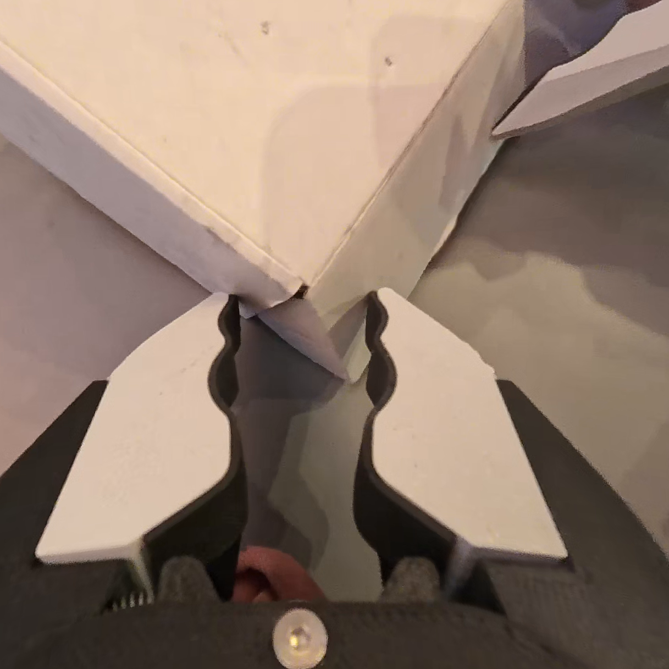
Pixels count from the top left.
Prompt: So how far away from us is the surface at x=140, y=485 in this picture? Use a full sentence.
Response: The estimated depth of the surface at x=140, y=485 from the camera is 6.8 centimeters.

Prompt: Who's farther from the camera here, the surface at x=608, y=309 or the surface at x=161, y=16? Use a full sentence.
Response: As for the surface at x=608, y=309 and the surface at x=161, y=16, the farther away is the surface at x=608, y=309.

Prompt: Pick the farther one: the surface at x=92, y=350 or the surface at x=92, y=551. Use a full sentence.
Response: Measured from the camera, the farther of the surface at x=92, y=350 and the surface at x=92, y=551 is the surface at x=92, y=350.

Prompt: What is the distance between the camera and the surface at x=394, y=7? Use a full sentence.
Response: Measured from the camera, the surface at x=394, y=7 is 13.8 centimeters away.

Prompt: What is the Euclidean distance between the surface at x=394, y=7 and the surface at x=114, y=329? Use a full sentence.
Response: Going straight from the surface at x=394, y=7 to the surface at x=114, y=329 covers 13.8 centimeters.

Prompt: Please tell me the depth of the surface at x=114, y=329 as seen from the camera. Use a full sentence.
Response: The surface at x=114, y=329 appears at a camera distance of 14.9 centimeters.

